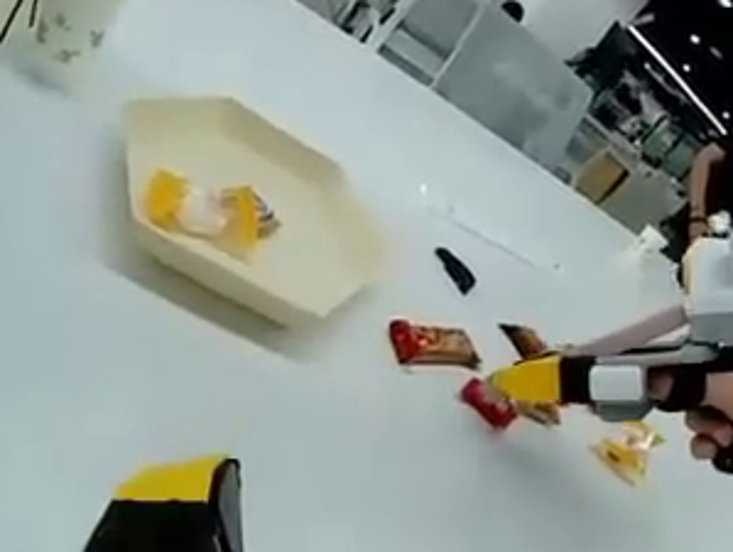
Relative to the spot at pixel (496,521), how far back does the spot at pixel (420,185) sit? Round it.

approx. 14 in

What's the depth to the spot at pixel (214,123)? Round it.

approx. 16 in

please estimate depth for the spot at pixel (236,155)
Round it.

approx. 16 in

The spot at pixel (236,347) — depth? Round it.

approx. 11 in

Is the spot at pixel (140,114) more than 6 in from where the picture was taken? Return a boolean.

true

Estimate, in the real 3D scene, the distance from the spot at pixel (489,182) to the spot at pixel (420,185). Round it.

approx. 10 in

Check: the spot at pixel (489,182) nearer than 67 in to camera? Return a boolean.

true

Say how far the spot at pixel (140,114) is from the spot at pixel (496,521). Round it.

approx. 13 in

